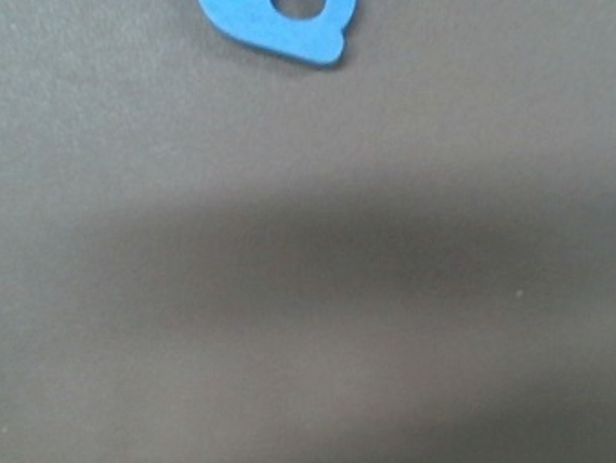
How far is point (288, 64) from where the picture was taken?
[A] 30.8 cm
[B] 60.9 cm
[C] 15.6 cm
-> C
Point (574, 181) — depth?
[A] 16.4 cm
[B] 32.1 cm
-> A
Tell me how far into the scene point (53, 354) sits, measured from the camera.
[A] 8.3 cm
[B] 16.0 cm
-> B
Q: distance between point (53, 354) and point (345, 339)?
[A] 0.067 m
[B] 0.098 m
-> A
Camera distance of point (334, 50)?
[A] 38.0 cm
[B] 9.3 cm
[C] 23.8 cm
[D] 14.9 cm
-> D
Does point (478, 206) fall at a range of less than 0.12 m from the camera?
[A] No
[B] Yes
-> A
